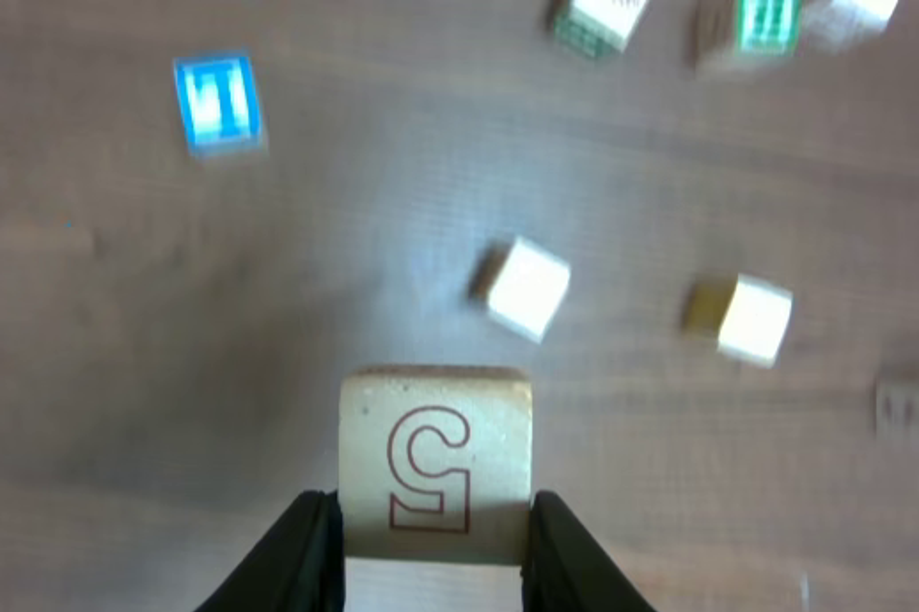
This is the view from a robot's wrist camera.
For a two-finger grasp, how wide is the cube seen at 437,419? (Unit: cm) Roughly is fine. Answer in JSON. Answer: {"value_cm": 3}
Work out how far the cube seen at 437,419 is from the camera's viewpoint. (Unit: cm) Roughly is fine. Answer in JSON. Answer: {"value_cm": 9}
